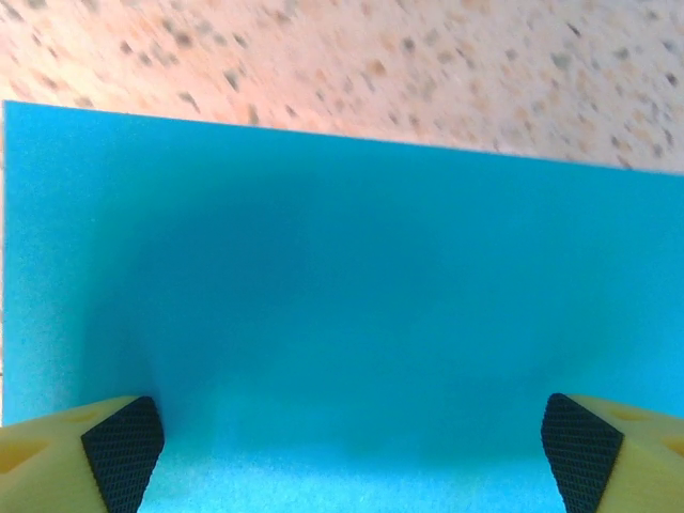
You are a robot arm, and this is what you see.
- Estimate, in the real 3D scene, the distance from the blue sheet located at (342, 299) to the point at (508, 27). (Unit: inches)
- Roughly 2.8 inches
- Tell me if the blue sheet located at (342, 299) is nearer to the camera than 8.4 inches.
- Yes
- Estimate how far from the lens the point at (165, 65) is. (Unit: inches)
- Roughly 3.4 inches
